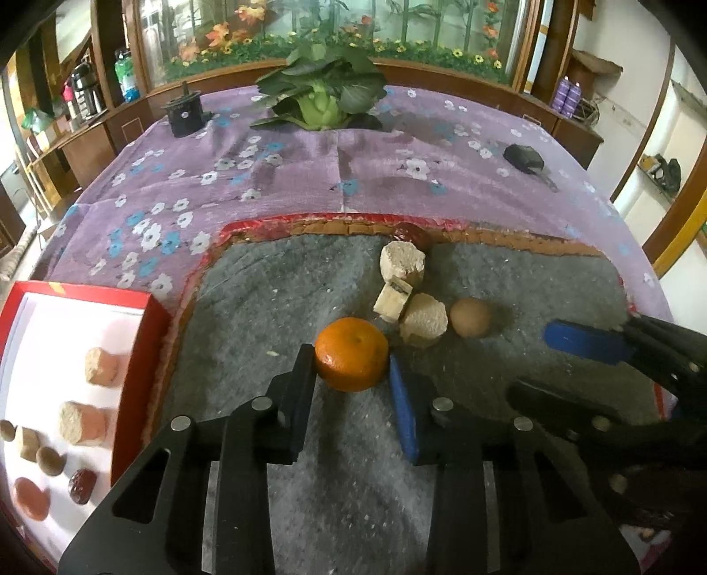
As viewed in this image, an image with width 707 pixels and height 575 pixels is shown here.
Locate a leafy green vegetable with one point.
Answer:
(321, 101)

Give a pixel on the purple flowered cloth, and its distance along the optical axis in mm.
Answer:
[264, 176], 236 mm

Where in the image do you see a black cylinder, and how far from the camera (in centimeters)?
[185, 112], 29.1 centimeters

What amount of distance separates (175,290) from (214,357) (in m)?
0.066

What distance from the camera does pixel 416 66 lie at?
85.4 centimetres

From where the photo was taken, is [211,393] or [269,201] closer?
[211,393]

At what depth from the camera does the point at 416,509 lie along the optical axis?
0.312ft

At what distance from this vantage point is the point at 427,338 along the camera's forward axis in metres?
0.137

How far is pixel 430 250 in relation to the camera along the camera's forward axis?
181 millimetres

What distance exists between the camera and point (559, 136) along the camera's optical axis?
91.7 centimetres

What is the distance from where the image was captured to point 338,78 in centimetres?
24.1

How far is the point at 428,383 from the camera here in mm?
91

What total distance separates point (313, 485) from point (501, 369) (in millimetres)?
121

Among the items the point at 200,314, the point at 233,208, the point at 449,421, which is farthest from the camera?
the point at 233,208

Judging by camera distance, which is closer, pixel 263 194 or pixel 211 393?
pixel 211 393

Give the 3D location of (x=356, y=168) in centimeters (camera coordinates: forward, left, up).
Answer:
(24.5, -0.6, 11.6)

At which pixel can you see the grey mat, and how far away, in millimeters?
[264, 309], 152 millimeters

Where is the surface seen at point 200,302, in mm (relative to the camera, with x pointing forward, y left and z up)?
(151, 93, -8)

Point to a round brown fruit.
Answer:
[471,316]

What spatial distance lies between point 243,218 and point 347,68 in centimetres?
21.2

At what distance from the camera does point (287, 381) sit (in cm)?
9.2

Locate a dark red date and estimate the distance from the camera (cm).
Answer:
(411, 235), 16.9 cm

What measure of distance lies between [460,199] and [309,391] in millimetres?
209
